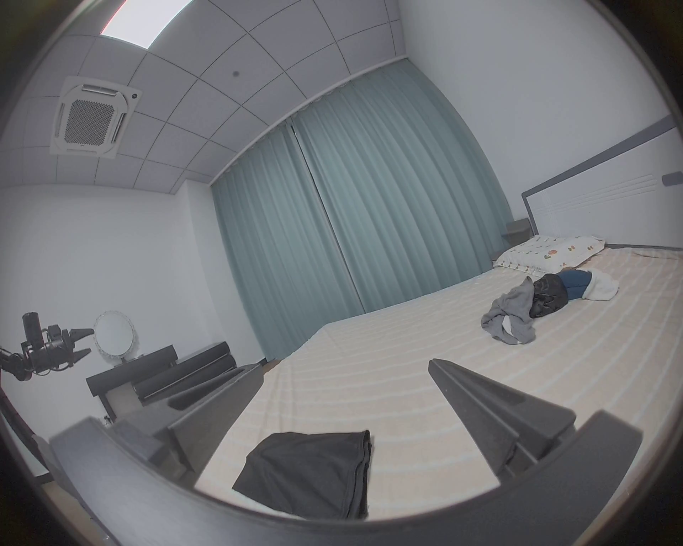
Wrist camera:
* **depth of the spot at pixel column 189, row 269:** 83.6 in.
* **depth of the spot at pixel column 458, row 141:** 52.8 in.
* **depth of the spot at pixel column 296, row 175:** 75.3 in.
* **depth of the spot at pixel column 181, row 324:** 72.6 in.
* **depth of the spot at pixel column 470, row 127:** 48.8 in.
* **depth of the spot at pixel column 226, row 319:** 83.1 in.
